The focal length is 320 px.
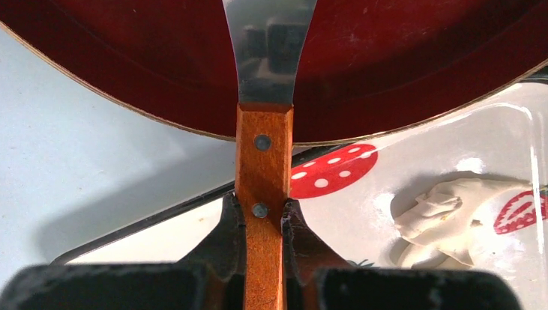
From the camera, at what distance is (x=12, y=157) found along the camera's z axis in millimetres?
196

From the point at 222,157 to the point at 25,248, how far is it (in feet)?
0.593

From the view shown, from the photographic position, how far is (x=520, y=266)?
22.9cm

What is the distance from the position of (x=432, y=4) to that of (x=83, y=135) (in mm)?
192

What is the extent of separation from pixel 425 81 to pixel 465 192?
0.076 meters

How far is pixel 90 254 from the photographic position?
0.719ft

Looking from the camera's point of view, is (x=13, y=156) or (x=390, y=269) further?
(x=13, y=156)

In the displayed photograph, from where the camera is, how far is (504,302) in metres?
0.033

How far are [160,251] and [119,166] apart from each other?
0.073 m

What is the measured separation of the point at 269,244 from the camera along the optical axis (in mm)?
104

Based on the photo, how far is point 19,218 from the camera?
0.223 metres

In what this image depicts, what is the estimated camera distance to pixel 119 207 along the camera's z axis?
0.214 m

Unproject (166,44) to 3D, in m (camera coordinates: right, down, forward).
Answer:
(-0.051, -0.052, 0.153)

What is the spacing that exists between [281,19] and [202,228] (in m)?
0.158

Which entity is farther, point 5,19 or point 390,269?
point 5,19

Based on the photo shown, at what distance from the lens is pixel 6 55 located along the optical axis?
0.530 feet

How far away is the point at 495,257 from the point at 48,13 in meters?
0.300

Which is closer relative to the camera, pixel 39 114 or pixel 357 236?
pixel 39 114

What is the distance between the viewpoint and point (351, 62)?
0.155 m

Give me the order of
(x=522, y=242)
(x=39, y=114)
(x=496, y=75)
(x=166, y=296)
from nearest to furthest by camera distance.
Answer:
1. (x=166, y=296)
2. (x=496, y=75)
3. (x=39, y=114)
4. (x=522, y=242)

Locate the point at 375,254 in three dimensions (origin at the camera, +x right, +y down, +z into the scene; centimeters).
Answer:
(7.2, 7.0, 22.6)

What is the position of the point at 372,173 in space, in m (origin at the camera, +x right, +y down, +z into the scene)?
(0.058, 0.011, 0.190)

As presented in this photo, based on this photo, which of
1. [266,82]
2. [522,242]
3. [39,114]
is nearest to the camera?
[266,82]
